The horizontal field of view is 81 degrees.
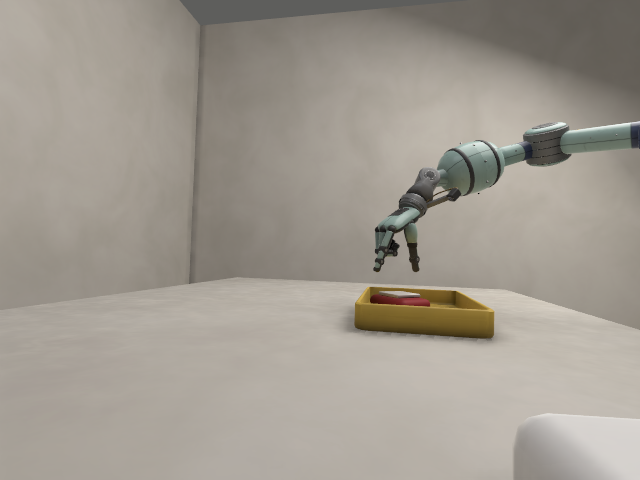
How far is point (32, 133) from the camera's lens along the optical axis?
1390mm

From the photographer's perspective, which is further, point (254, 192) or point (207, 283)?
point (254, 192)

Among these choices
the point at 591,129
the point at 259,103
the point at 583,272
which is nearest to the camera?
the point at 591,129

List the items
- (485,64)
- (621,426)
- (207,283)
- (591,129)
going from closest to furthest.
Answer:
1. (621,426)
2. (591,129)
3. (207,283)
4. (485,64)

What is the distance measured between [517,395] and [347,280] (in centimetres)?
195.0

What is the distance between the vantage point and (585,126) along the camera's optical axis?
207.2 cm

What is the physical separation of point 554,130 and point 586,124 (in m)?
1.59

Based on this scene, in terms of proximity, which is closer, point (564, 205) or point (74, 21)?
point (74, 21)

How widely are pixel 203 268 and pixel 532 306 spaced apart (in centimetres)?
199.5

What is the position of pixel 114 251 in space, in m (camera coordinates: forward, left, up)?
(1.814, 1.001, -0.056)

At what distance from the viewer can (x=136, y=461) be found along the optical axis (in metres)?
0.22

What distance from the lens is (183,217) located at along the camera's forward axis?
2404 millimetres

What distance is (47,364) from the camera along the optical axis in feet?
1.27

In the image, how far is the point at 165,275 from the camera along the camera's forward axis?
2.23 metres

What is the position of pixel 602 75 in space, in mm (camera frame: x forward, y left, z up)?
(2066, -1567, 913)

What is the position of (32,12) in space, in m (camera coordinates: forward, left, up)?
(1.379, 1.064, 0.842)

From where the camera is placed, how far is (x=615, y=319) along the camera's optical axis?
200.5cm

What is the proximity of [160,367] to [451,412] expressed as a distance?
28.8 cm

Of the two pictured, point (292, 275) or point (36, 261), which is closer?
point (36, 261)

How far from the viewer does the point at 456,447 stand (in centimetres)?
24.5

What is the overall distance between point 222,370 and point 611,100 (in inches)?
100.44

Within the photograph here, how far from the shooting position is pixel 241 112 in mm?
2469

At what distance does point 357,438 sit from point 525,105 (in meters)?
2.39
